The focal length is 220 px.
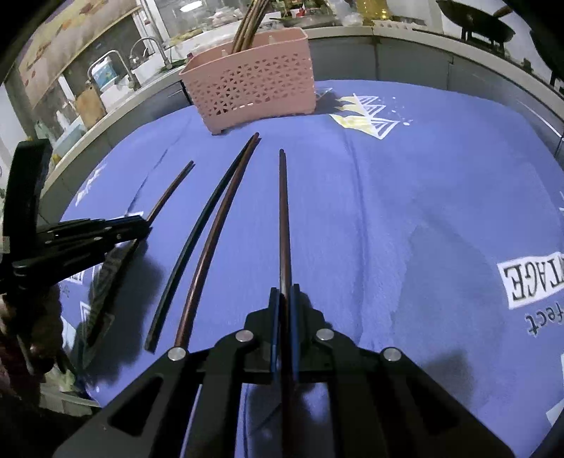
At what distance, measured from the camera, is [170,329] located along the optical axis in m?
0.135

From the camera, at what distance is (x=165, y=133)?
343 millimetres

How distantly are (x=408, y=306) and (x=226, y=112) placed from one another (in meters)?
0.290

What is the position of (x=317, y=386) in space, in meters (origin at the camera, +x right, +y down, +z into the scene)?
(0.018, 0.079, 0.099)

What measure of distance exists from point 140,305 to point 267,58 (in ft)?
0.938

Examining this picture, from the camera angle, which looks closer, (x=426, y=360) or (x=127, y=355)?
(x=426, y=360)

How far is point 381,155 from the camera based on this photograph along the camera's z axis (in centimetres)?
17.3

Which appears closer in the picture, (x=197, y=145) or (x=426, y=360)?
(x=426, y=360)

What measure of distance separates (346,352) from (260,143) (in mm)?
219

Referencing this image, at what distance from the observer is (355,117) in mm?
219

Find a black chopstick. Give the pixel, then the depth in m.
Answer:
(197, 233), 0.173 m

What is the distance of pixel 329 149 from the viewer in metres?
0.192

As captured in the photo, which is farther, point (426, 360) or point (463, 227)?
point (463, 227)

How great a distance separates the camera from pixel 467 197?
130mm

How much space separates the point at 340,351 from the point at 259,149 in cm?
20.6

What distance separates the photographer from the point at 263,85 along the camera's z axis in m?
0.214

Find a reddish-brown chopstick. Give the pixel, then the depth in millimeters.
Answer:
(215, 233), 166 millimeters

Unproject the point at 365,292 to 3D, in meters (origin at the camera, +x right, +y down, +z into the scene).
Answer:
(0.048, 0.030, 0.119)

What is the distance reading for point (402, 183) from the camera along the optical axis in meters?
0.152
